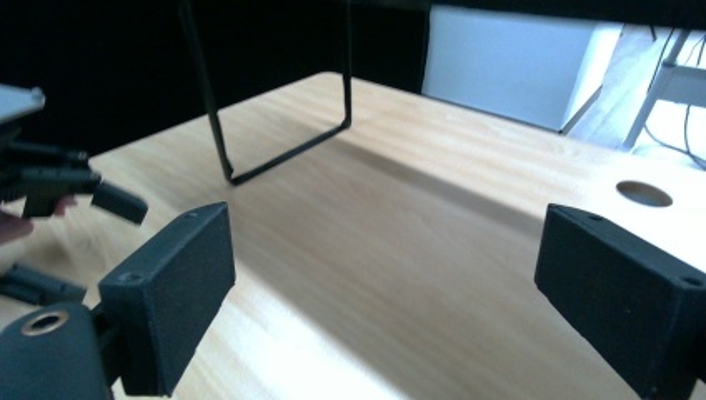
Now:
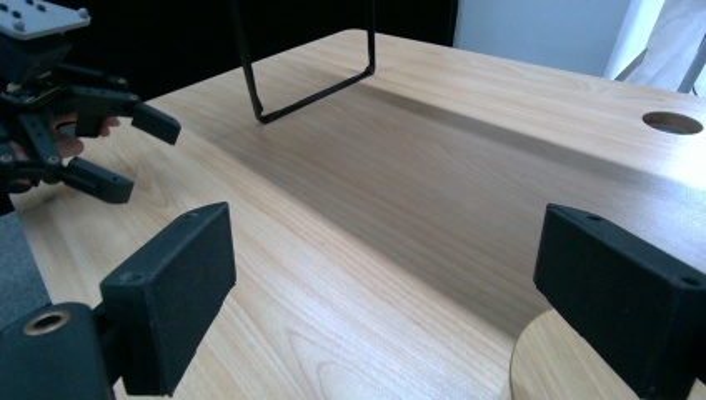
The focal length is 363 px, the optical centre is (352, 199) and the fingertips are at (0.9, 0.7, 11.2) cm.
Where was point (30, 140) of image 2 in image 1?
out of view
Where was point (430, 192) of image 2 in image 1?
[412, 277]
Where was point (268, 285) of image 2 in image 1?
out of view
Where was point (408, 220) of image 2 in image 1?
[391, 314]
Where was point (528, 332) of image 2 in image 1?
out of view
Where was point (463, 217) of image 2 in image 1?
[449, 309]
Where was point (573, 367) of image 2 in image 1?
out of view
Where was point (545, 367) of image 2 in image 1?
out of view
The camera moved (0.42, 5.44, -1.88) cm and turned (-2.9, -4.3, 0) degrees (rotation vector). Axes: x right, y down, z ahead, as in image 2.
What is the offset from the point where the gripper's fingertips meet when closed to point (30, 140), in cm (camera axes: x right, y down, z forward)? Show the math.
Same point in image 1: out of view, so can't triangulate
Depth by eye ≈ 23.8 cm
Right of the camera ≈ -21.3 cm
Down from the camera ≈ -3.9 cm
From the fingertips = (right, down, depth) − fingertips = (-21.3, -3.9, 23.8) − (0.9, 0.7, 11.2) = (-22.2, -4.6, 12.6) cm
Between the fingers? no
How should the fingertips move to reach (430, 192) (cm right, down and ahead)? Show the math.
Same point in image 1: (412, 277)
Lens distortion: small
Without the rotation = (412, 277) rotated by (2.9, 4.3, 0) degrees = (440, 259)
Parallax in y = 259 − 192 = 67 px
Pixels from centre = 259 − 199 = 60 px
Depth = (focal length × move down − pixels from centre × move ahead) / parallax = (363 × 5.44 − 60 × (-1.88)) / 67 = (1974.72 − (-112.8)) / 67 = 2087.52 / 67 = 31.2 cm
Right of the camera = (x − centre x) × depth / focal length = (430 − 352) × 31.2 / 363 = 6.7 cm
Down from the camera = (y − centre y) × depth / focal length = (192 − 199) × 31.2 / 363 = -0.6 cm
From the fingertips = (right, down, depth) − fingertips = (6.7, -0.6, 31.2) − (0.9, 0.7, 11.2) = (5.8, -1.3, 20.0) cm
Between the fingers? no
